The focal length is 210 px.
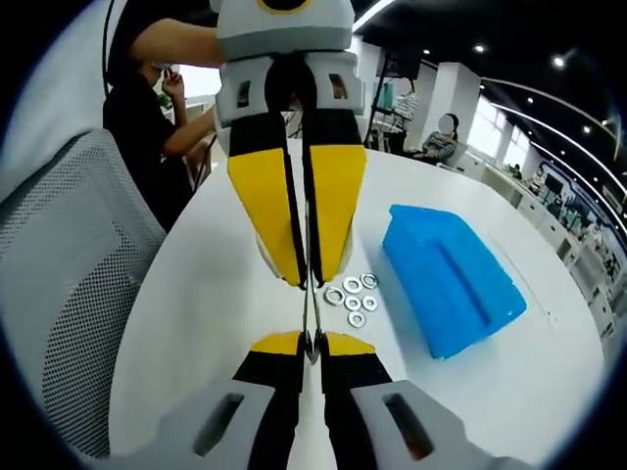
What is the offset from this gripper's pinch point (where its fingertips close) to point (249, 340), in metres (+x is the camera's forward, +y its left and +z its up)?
(0.010, 0.053, -0.014)

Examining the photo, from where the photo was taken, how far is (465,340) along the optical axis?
0.105 metres

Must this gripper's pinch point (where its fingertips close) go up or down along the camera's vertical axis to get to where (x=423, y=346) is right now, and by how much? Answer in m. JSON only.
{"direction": "down", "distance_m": 0.033}

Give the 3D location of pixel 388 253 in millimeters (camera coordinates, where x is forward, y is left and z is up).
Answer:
(229, -85, -17)

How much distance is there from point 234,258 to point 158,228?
113 mm

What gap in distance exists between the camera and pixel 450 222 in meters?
0.243

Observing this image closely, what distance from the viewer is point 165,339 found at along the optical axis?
0.116 metres

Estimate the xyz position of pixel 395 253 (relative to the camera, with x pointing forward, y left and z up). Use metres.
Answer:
(0.214, -0.088, -0.016)

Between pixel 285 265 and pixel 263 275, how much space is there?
0.131 metres

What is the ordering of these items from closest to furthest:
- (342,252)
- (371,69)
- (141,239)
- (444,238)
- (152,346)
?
(342,252) < (152,346) < (141,239) < (444,238) < (371,69)

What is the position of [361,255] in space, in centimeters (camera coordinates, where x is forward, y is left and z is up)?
(22.9, -5.3, -1.9)

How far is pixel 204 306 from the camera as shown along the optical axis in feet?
0.486

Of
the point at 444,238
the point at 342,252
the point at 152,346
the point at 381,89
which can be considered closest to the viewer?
the point at 342,252

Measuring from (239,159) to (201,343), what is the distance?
135 mm

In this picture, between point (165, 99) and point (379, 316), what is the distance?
12.979 feet

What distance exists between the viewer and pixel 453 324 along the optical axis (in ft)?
0.398

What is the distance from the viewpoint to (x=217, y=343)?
12.7cm

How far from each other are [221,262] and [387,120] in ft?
7.256

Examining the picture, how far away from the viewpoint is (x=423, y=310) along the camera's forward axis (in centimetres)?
16.1

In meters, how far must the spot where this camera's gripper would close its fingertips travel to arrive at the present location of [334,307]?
0.047

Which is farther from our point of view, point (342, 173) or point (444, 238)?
point (444, 238)

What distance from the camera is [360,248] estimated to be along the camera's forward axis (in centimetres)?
23.8

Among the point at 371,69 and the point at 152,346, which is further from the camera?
the point at 371,69

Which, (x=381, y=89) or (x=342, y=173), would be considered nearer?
(x=342, y=173)

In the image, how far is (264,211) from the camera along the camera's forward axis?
0.064 meters

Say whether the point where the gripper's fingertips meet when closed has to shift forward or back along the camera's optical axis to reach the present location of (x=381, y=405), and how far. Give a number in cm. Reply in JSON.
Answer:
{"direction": "back", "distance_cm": 8.0}

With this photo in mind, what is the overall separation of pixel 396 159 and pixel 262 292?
2.119ft
